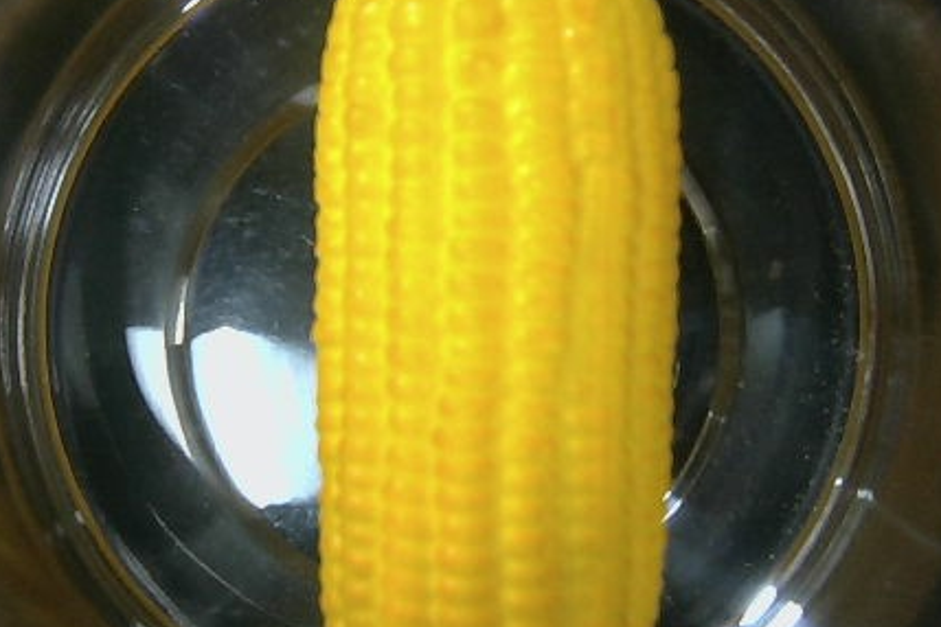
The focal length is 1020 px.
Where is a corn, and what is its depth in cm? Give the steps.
Position in the image: (499, 152)
Edge pixels: (318, 365), (669, 369)
Size in the image = √((669 − 318)² + (369 − 365)²) = 351 px
Actual size ≈ 4.9 cm
Depth = focal length × actual size / size in the image = 1020 × 4.9 / 351 = 14.2 cm
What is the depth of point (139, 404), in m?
0.233
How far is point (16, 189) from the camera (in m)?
0.203
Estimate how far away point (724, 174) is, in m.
0.227
